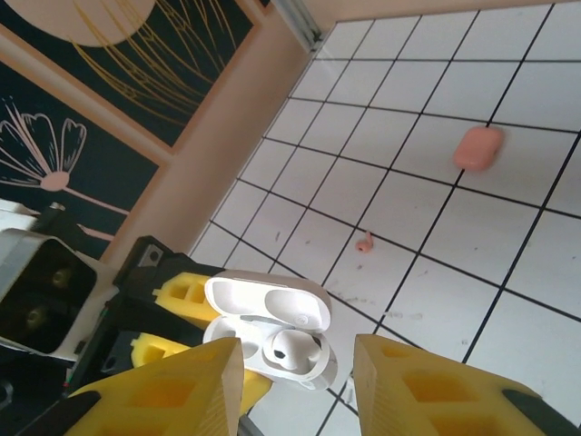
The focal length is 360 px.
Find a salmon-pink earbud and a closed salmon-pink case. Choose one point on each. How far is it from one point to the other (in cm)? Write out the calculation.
Salmon-pink earbud: pixel (365, 242), depth ≈ 49.0 cm
Closed salmon-pink case: pixel (478, 148), depth ≈ 44.2 cm
Gap in the image plane ≈ 17.7 cm
Depth gap = 49.0 - 44.2 = 4.8 cm
Distance = √(gap in the image plane² + depth gap²) = √(17.7² + 4.8²) = 18.3 cm
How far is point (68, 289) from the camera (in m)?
0.157
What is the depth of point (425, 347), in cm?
39.6
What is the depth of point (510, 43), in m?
0.502
